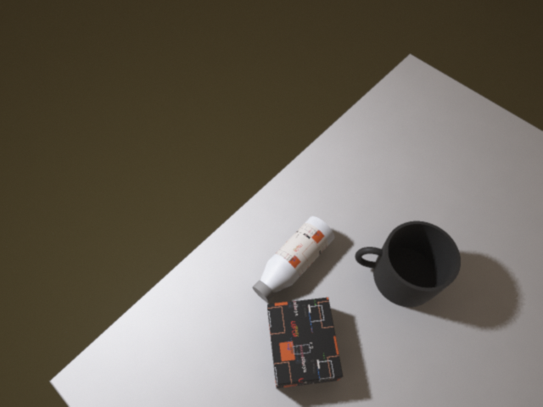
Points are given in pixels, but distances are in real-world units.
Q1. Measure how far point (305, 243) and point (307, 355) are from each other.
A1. 15.3 centimeters

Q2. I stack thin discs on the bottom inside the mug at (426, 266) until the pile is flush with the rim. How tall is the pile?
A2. 8.0 centimeters

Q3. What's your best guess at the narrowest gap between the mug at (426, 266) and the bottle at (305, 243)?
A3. 4.3 centimeters

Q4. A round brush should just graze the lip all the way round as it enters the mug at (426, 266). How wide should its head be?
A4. 9.0 centimeters

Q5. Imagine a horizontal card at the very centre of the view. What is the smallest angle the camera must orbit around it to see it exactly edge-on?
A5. 62°

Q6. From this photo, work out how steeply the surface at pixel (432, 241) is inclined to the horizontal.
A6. 89°

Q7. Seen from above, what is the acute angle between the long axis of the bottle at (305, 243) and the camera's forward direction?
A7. 43°

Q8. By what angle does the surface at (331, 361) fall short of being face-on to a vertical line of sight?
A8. 0°

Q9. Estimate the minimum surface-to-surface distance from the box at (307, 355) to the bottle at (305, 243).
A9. 1.0 centimeters

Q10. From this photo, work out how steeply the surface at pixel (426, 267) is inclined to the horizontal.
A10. 1°

